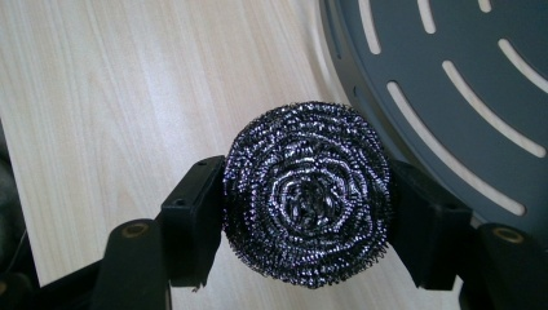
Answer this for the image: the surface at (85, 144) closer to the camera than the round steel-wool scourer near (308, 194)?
No
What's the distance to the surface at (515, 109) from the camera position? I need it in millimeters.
~184mm
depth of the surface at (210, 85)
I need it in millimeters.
~195mm
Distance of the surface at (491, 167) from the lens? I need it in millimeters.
~182mm
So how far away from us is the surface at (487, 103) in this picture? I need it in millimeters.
~186mm
